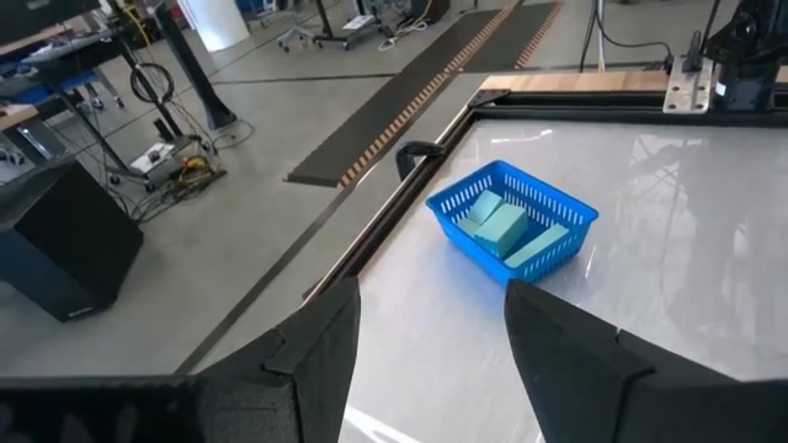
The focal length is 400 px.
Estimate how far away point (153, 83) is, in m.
2.917
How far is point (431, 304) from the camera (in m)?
0.432
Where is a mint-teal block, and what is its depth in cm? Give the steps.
Location: (488, 202)
Edge pixels: (471, 219), (495, 195)
Size in the image = sqrt((495 - 471)^2 + (219 - 195)^2) = 34 px
Actual size: about 4.1 cm
Distance from the camera = focal length * actual size / size in the image = 400 * 4.1 / 34 = 48.2 cm
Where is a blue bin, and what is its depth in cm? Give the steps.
Location: (554, 208)
Edge pixels: (445, 189), (569, 258)
Size in the image = sqrt((569 - 445)^2 + (258 - 189)^2) = 142 px
Actual size: about 15.9 cm
Distance from the camera = focal length * actual size / size in the image = 400 * 15.9 / 142 = 44.8 cm
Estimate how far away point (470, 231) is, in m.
0.464
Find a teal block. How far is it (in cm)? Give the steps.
Location: (499, 233)
Edge pixels: (490, 216), (517, 239)
Size in the image = sqrt((517 - 490)^2 + (239 - 216)^2) = 35 px
Actual size: about 4.0 cm
Distance from the camera = focal length * actual size / size in the image = 400 * 4.0 / 35 = 45.7 cm
